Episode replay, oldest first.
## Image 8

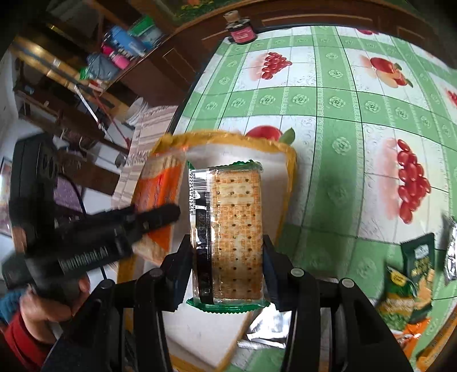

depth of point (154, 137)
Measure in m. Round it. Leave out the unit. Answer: 0.65
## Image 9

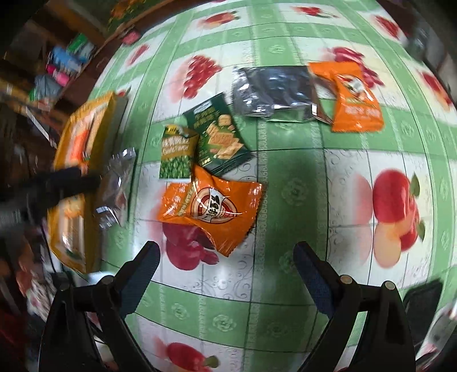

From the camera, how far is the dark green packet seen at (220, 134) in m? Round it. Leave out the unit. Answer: 0.16
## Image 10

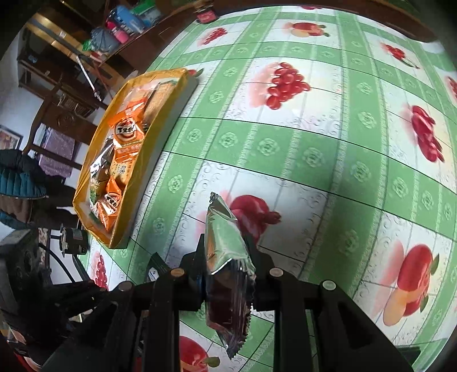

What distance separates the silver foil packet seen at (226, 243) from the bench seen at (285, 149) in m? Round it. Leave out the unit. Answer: 0.12
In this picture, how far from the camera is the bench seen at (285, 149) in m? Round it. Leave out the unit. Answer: 0.17
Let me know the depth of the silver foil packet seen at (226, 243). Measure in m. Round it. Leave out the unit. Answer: 0.08
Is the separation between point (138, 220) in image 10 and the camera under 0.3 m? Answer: yep
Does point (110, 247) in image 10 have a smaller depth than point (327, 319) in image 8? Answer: nope
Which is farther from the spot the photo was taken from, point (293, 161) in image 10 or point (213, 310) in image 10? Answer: point (293, 161) in image 10
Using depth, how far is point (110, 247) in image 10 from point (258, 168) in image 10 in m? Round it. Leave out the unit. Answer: 0.22
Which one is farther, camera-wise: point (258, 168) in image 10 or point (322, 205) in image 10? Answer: point (258, 168) in image 10
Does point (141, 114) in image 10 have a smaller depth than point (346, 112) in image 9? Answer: nope
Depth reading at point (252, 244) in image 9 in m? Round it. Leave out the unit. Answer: 0.14
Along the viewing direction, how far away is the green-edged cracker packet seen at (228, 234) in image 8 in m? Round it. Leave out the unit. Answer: 0.10
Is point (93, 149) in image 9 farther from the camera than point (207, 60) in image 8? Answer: nope
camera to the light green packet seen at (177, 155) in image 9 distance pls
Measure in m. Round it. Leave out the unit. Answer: 0.15
